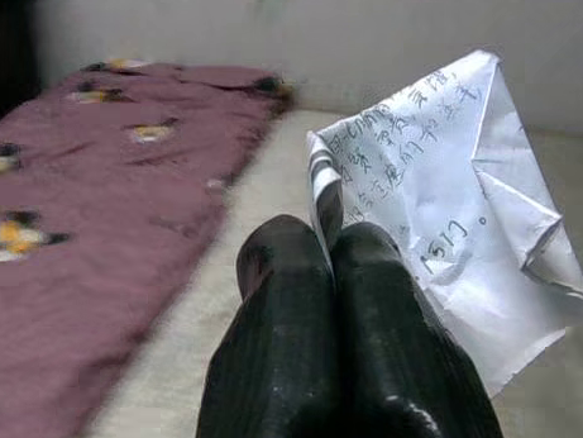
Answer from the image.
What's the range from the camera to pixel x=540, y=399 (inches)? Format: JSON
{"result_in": 22.8}

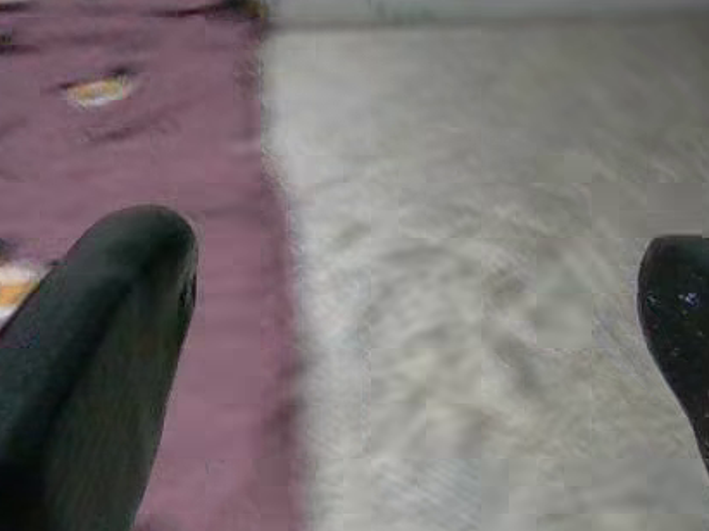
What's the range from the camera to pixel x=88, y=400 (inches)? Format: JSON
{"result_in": 2.7}

